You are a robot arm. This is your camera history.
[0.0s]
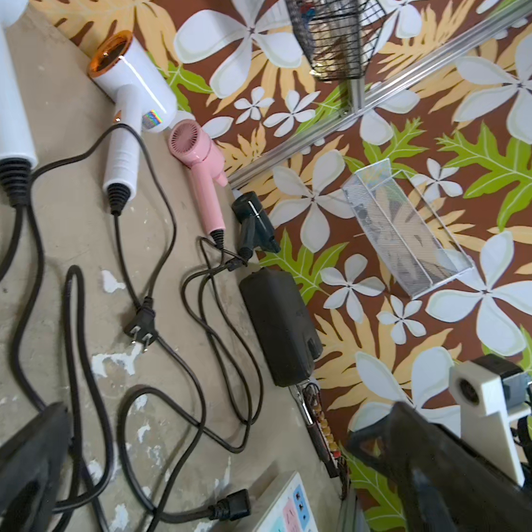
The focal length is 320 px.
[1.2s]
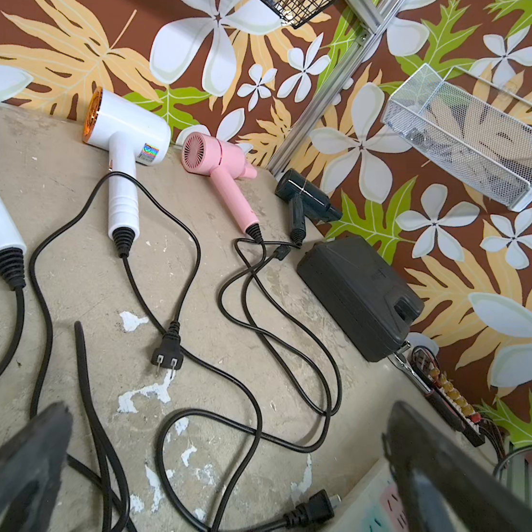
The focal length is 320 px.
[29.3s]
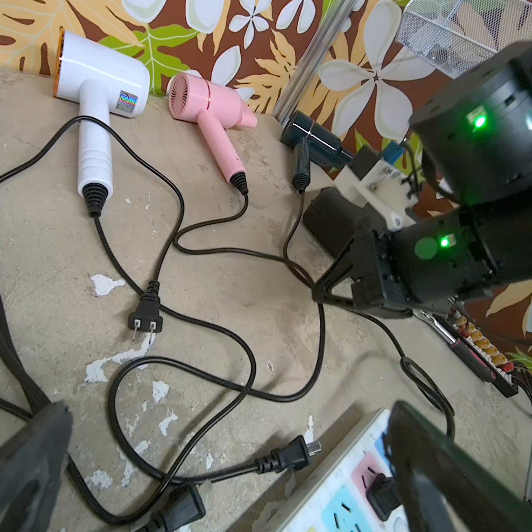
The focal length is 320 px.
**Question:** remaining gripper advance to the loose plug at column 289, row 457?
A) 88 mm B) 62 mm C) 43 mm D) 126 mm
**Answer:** A

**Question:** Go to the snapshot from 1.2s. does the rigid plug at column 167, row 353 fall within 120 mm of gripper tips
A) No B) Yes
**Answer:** A

